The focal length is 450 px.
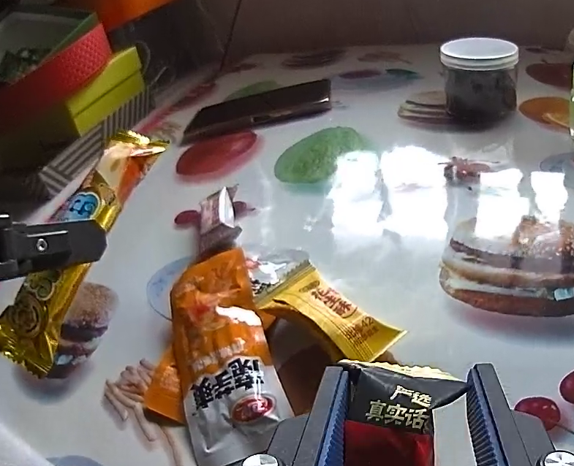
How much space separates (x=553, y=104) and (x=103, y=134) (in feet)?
1.760

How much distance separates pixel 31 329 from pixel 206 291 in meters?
0.108

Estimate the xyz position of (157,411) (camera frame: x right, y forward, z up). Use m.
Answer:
(-0.072, 0.217, -0.090)

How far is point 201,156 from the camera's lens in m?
0.436

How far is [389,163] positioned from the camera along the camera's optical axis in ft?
1.103

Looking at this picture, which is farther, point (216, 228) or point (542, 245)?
point (216, 228)

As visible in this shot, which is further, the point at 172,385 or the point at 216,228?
the point at 216,228

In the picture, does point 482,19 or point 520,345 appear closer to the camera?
point 520,345

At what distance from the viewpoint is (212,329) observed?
0.751 feet

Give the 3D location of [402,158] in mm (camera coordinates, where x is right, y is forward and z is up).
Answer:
(87, 336, 58)

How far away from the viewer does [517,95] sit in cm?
38.5

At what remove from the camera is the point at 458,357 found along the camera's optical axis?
19.2 centimetres

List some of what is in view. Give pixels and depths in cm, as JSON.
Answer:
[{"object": "fruit-print tabletop", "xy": [406, 188], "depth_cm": 30.5}]

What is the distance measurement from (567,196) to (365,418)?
0.235 metres

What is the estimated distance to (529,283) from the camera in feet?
0.690

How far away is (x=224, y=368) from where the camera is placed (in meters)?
0.211

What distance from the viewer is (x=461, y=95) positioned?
0.362 m

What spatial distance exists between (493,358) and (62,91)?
1.752 ft
